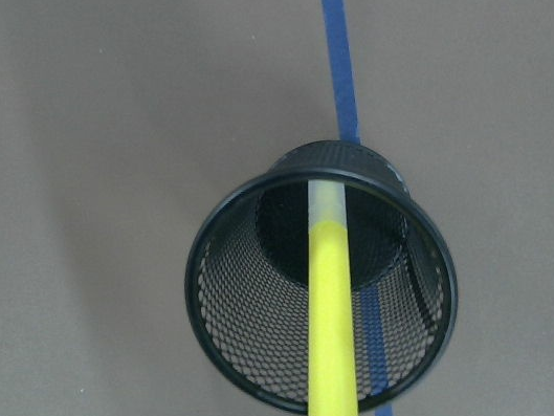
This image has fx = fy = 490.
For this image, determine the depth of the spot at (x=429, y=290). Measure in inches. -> 7.9
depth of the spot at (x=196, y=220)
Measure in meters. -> 0.262
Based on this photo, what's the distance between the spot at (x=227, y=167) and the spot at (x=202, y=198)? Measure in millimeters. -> 22
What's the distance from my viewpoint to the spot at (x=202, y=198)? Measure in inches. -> 10.2
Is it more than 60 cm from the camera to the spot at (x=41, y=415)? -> No.
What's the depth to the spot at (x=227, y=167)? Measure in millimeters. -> 252
